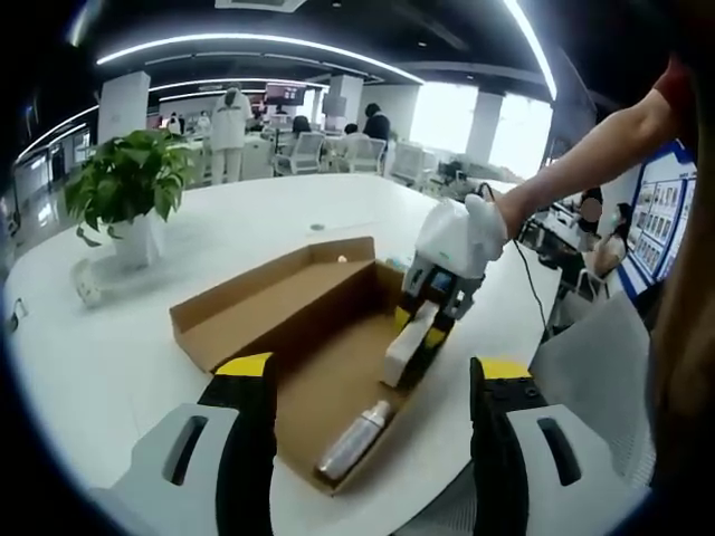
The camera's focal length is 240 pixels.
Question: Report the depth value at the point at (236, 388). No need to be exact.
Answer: Its depth is about 7 cm.

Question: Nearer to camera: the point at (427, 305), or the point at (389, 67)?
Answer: It's the point at (427, 305).

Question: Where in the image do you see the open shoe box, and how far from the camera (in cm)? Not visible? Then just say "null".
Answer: (320, 335), 32 cm

